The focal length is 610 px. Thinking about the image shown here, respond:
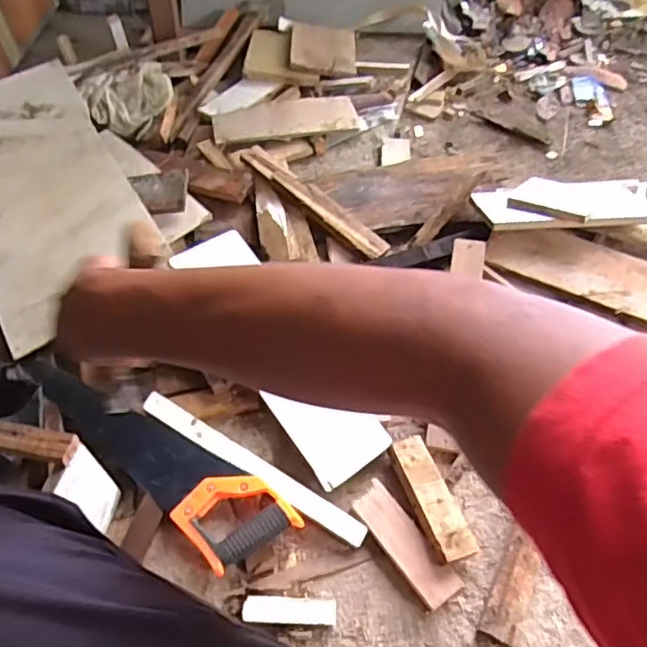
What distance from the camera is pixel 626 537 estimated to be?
0.17 meters

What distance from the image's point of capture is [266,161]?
3.582 feet

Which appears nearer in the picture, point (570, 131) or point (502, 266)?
point (502, 266)

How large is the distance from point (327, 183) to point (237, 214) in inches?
6.93

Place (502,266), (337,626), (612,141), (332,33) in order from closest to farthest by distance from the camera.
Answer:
(337,626) → (502,266) → (612,141) → (332,33)

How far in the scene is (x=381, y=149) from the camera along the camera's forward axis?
3.973 feet

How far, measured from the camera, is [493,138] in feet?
4.18

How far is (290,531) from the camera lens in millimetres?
805

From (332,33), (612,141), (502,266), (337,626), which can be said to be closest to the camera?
(337,626)

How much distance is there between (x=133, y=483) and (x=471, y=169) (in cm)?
80.8

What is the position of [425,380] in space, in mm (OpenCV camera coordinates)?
(42, 23, 250)

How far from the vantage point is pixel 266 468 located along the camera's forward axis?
82.8 cm

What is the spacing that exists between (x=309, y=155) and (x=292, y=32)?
38.3 centimetres

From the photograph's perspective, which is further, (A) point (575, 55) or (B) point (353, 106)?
(A) point (575, 55)

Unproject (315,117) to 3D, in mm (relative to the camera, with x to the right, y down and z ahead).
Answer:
(-15, -403, 1202)

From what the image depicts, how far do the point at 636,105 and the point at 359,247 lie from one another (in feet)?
2.49

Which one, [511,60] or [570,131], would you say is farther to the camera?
[511,60]

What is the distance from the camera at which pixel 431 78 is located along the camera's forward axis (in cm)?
135.9

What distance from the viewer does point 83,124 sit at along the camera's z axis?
1077mm

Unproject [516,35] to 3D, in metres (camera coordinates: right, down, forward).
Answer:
(0.454, -0.680, 1.448)

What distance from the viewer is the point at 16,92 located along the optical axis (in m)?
1.13

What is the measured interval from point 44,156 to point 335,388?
949mm

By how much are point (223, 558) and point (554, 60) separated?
1.28m
